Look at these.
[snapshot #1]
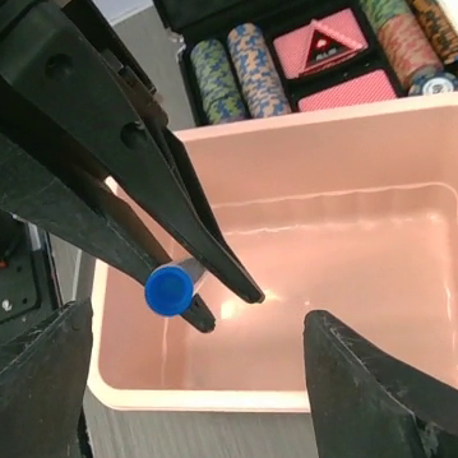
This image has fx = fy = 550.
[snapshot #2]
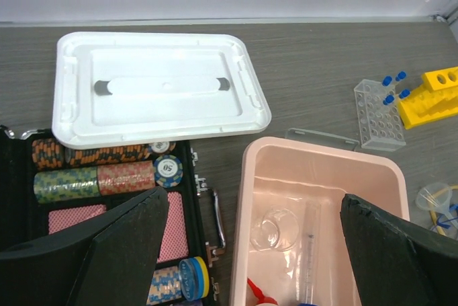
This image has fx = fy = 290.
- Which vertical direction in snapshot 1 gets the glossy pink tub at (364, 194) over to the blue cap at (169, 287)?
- Down
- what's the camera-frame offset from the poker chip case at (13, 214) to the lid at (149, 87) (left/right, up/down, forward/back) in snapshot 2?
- 4.6 inches right, 6.9 inches up and 4.4 inches forward
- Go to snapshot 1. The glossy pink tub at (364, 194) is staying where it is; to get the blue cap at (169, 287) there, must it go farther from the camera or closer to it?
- Farther
